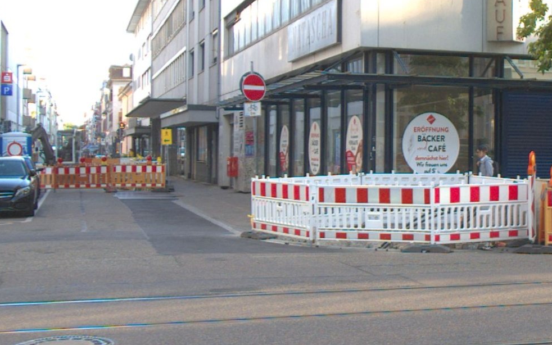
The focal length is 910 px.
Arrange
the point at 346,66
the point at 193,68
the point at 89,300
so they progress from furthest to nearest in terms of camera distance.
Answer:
the point at 193,68 → the point at 346,66 → the point at 89,300

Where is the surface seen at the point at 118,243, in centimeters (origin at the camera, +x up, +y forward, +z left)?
(-118, 1633, 274)

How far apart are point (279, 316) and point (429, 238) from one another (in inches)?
269

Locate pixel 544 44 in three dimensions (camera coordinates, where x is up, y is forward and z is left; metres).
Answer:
(2.36, 17.06, -5.17)

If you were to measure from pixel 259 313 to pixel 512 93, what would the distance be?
13719mm

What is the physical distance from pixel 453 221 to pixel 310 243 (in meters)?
3.29

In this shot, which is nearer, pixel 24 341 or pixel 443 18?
pixel 24 341

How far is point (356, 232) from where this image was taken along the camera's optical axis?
15654 millimetres

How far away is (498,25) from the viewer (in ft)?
65.8

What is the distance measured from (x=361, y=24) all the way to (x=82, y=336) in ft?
42.5

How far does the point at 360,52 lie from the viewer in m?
20.6

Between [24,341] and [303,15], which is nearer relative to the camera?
[24,341]

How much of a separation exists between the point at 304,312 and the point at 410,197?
6.69 m

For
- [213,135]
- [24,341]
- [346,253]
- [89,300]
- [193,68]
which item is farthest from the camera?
[193,68]

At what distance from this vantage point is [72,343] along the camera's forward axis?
7.62 metres

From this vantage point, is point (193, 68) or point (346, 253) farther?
point (193, 68)

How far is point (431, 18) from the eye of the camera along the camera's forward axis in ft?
65.3

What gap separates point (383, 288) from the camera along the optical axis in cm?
1037

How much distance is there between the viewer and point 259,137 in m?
33.2

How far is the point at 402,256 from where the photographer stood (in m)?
14.0

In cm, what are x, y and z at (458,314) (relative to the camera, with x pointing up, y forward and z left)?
(-130, 856, -174)

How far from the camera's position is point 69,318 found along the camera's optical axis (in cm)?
879

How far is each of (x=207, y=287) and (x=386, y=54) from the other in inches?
427
